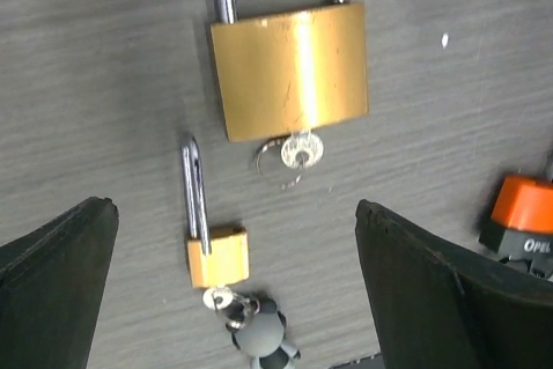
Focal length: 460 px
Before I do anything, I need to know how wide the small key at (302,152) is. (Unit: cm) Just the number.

2.0

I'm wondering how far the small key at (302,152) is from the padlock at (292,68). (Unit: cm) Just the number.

4.2

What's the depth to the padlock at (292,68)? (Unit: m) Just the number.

0.188

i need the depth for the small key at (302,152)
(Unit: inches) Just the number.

8.3

